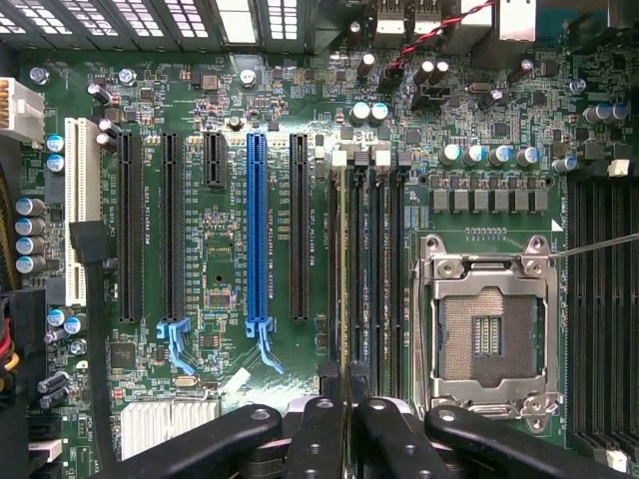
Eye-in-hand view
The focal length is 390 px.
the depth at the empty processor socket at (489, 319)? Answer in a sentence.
The distance between the camera and the empty processor socket at (489, 319) comes out to 199 mm.
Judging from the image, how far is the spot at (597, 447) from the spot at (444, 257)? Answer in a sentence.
The segment joining the spot at (597, 447) and the spot at (444, 257) has a length of 119 mm.
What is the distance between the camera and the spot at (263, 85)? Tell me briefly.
The spot at (263, 85) is at a depth of 196 mm.
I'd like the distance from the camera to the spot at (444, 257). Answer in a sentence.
The range from the camera to the spot at (444, 257) is 197 mm.
